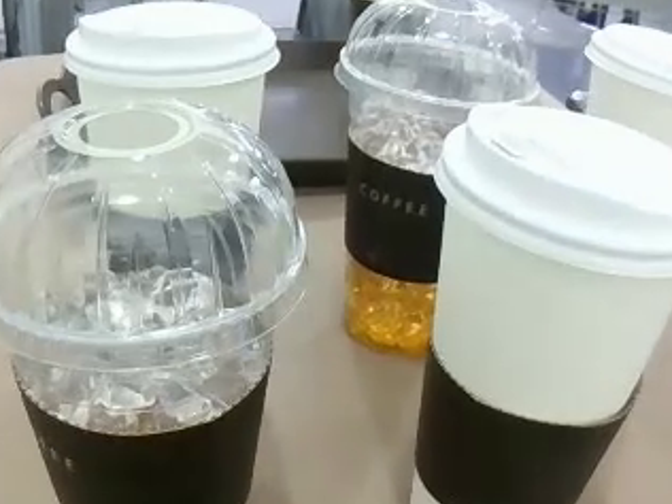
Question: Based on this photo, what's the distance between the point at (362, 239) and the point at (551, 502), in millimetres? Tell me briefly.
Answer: ~160 millimeters

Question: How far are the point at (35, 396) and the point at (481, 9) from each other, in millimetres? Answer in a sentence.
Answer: The distance is about 245 millimeters.

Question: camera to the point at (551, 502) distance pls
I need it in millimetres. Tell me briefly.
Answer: 254 millimeters or so.

